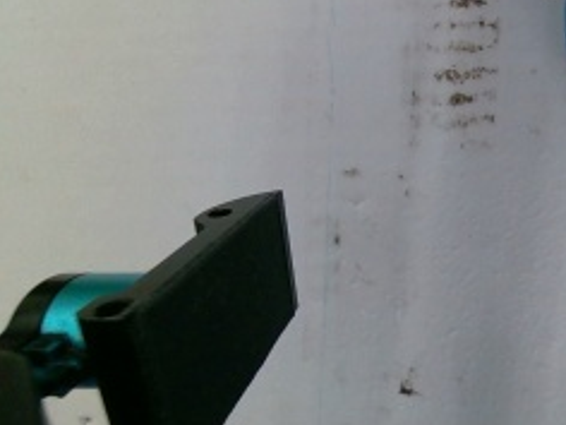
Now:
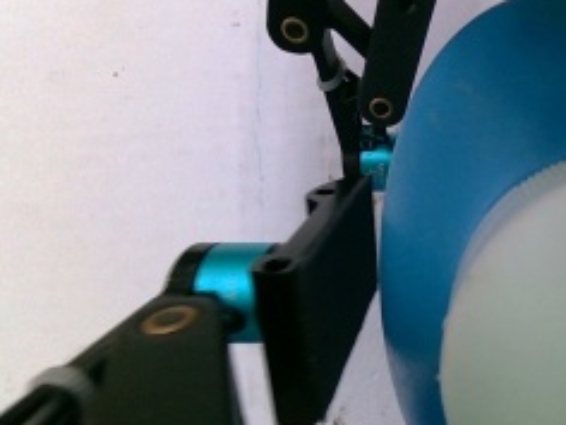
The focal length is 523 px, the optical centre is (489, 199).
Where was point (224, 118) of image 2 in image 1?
[294, 19]
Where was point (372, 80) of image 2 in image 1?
moved
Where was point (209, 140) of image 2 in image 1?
[276, 44]
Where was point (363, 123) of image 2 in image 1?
moved
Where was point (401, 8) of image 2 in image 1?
moved
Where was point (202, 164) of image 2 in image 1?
[266, 71]
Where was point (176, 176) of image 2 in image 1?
[235, 84]
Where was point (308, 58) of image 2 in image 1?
out of view
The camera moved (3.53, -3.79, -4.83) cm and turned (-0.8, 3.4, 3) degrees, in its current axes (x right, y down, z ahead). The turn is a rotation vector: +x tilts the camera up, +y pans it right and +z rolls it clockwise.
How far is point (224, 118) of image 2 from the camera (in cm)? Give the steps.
Match in image 1: (294, 19)
Lens distortion: small
Corrected for the turn = (294, 19) rotated by (0.8, -3.4, -3) degrees = (247, 18)
Disparity in y = 18 − 118 = -100 px
Pixels from centre = 18 − 199 = -181 px
Depth = (focal length × move down − pixels from centre × move ahead) ÷ disparity = (523 × (-3.79) − (-181) × (-4.83)) ÷ (-100) = (-1982.17 − 874.23) ÷ (-100) = -2856.4 ÷ (-100) = 28.6 cm
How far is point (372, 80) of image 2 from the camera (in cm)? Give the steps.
Match in image 1: it moved, so can't triangulate
Depth ≈ 11.3 cm
